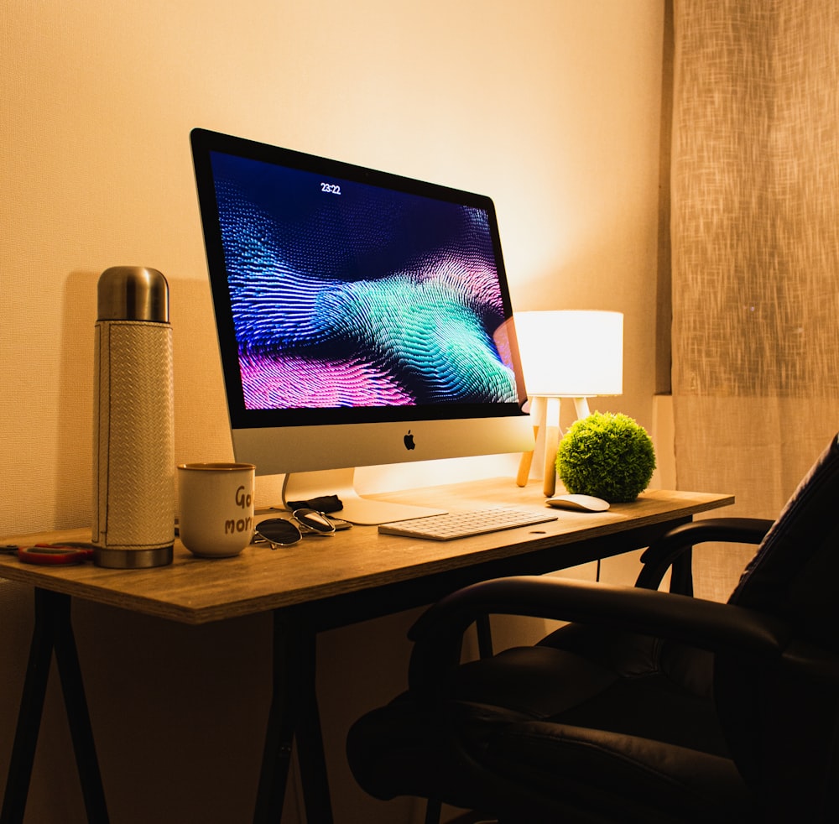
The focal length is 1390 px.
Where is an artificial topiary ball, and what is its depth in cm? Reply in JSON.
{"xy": [606, 457], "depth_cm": 215.4}
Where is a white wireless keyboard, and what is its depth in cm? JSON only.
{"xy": [464, 523], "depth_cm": 191.2}
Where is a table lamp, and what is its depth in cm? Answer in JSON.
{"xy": [566, 371], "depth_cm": 243.7}
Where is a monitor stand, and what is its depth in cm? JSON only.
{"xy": [348, 498], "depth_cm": 210.1}
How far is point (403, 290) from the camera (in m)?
2.112
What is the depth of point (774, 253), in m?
3.090
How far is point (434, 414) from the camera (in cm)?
212.3
